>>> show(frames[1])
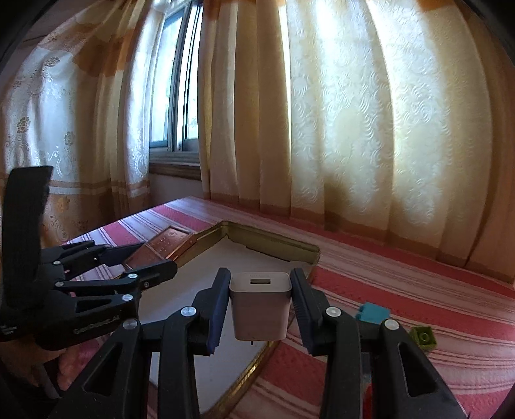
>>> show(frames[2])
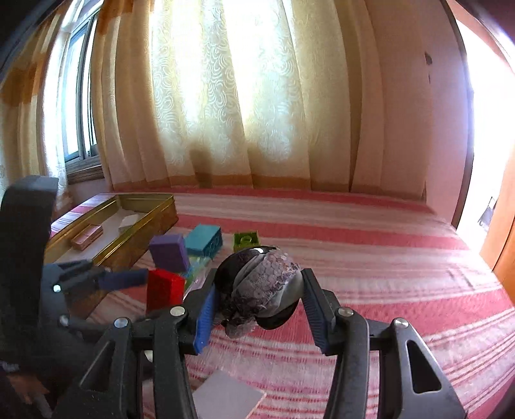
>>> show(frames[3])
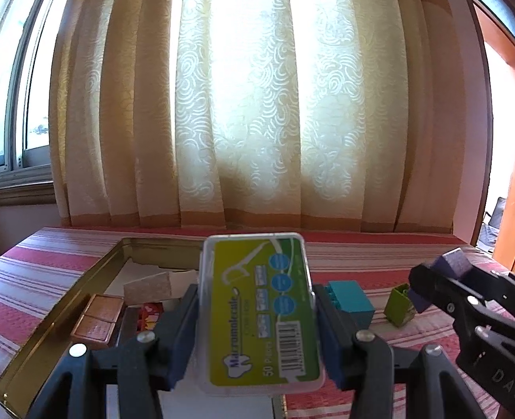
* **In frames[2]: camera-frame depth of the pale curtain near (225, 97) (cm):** 39.7
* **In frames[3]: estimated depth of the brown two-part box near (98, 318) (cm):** 18.3
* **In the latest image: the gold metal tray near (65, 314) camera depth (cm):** 16.0
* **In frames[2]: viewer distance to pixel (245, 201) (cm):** 45.2
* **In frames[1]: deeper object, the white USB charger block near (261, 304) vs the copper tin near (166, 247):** copper tin
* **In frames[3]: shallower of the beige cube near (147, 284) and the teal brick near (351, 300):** beige cube
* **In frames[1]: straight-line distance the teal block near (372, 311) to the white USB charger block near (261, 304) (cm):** 18.4
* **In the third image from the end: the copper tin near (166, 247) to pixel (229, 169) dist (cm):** 43.8
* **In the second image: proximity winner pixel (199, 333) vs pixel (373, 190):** pixel (199, 333)
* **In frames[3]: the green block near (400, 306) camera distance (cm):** 22.7
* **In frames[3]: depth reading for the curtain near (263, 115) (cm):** 44.0
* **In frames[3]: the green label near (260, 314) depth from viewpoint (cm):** 9.2
